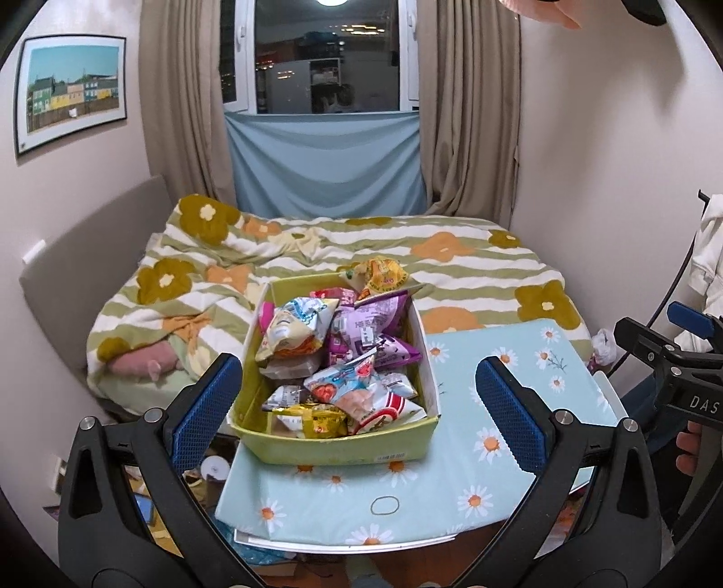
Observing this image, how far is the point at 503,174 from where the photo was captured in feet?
4.610

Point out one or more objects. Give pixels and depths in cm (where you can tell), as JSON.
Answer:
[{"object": "purple bag", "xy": [367, 325], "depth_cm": 35.4}, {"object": "yellow-green cardboard box", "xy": [316, 448], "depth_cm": 26.6}, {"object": "small elastic ring", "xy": [384, 504]}, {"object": "daisy-print cloth", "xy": [471, 460], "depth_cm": 31.9}, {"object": "striped flower blanket", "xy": [362, 244], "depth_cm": 122.4}, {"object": "yellow packet", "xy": [316, 418], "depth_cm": 29.0}]

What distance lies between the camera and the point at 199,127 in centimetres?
112.2

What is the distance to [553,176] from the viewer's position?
106.8 cm

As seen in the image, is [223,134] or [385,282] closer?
[385,282]

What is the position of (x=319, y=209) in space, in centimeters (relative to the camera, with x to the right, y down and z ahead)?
(-25.0, -42.0, 169.5)

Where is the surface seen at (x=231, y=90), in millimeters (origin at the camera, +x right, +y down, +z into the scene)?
(-741, -1079, 1216)

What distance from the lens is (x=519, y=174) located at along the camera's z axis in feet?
4.462

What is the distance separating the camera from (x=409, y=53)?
1.177 metres

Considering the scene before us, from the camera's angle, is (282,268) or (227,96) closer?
(282,268)

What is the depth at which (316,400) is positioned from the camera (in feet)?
1.163

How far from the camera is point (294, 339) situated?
1.052 feet

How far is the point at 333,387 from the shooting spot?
0.331 m

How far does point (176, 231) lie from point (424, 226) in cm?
116.5

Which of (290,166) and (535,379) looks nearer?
(535,379)

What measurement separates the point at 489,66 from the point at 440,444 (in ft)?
5.488

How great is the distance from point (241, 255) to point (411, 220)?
2.735 ft

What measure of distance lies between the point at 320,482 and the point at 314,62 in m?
1.791
